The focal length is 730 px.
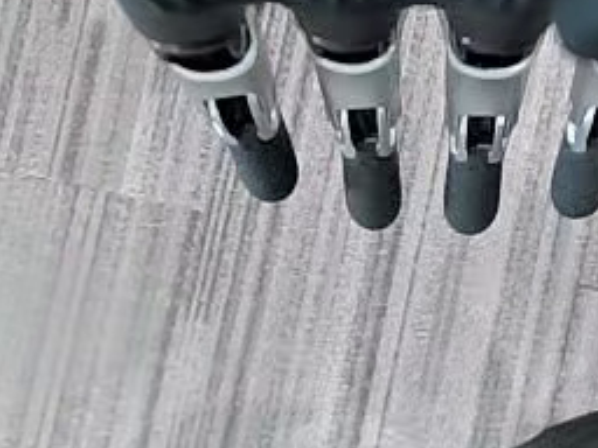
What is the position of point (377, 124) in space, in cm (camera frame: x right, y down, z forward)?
(1.7, -2.2, 16.3)

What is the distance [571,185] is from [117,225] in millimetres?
496

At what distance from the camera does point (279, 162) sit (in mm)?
173

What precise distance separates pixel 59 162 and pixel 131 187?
2.50 inches

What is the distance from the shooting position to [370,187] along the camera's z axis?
7.10 inches

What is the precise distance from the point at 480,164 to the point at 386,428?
1.325 feet

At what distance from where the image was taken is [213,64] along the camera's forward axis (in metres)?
0.132

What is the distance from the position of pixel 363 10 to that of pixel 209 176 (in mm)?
507

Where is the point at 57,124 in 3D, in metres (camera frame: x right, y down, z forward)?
(-0.184, -0.075, 0.640)

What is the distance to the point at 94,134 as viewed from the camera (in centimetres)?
63.0

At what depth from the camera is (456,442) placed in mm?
522

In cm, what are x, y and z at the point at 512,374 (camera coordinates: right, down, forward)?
(15.7, 11.1, 51.5)

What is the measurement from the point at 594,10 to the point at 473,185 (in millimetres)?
114

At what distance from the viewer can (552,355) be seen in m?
0.508

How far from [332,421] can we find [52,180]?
295 mm

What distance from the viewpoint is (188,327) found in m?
0.595

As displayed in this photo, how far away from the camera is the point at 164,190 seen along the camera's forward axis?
61.0cm

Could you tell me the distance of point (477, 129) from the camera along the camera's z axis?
0.534 feet
